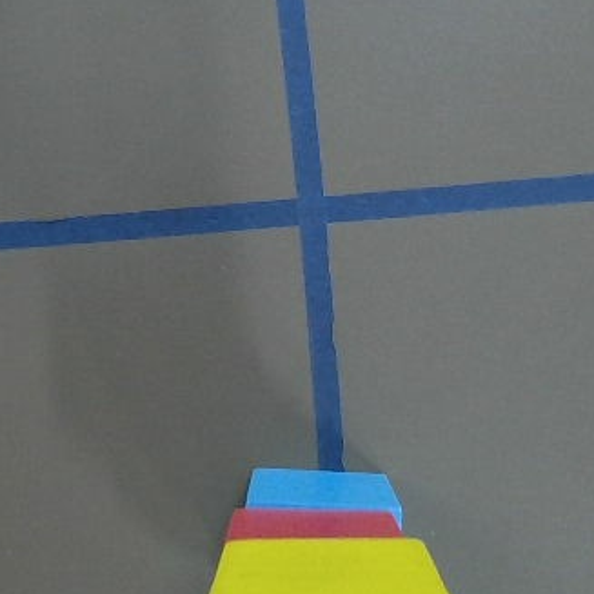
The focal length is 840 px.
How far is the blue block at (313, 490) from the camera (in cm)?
29.1
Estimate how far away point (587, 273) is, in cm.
31.3
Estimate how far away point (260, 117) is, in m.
0.310
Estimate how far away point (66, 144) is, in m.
0.310
